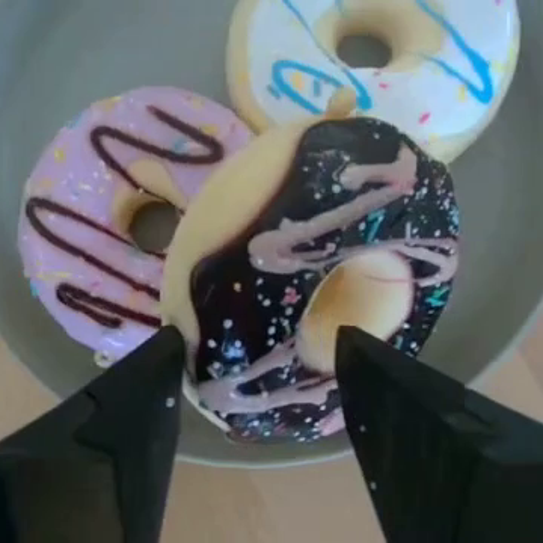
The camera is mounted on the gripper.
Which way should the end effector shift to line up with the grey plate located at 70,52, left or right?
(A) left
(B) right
A

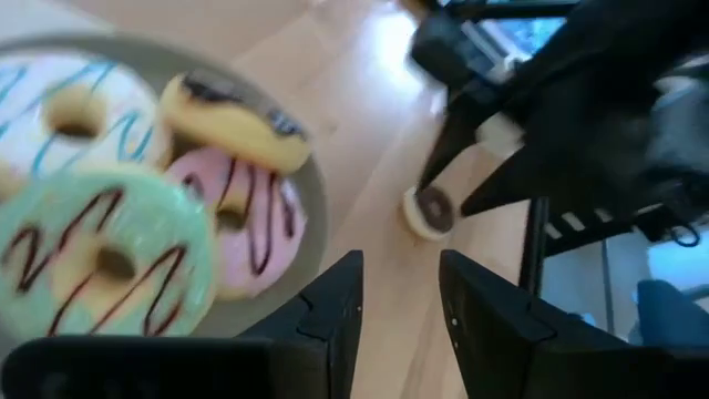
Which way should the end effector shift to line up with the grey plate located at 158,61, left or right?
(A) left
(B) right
A

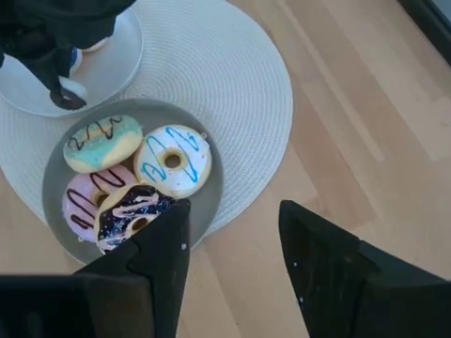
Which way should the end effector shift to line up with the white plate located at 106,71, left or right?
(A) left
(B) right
A

